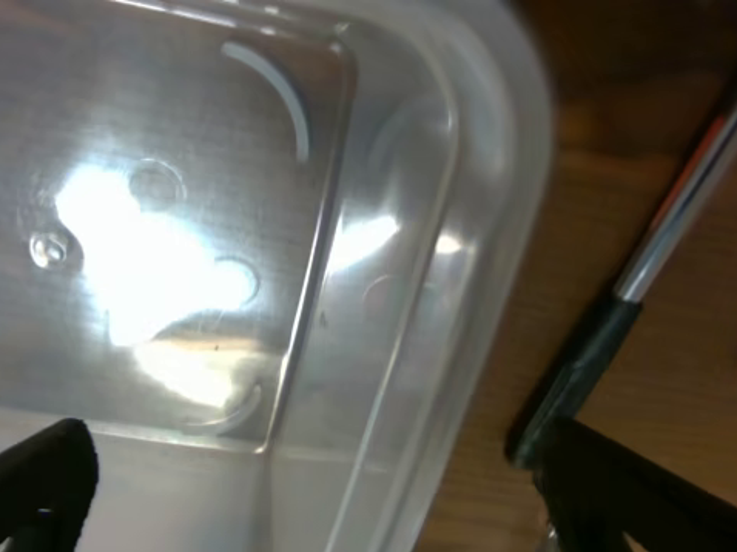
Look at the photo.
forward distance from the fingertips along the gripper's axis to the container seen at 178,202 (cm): 8
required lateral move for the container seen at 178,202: left
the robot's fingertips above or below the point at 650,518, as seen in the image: above
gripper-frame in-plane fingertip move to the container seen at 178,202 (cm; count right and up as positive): (-4, 3)
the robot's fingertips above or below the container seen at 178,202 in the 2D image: below
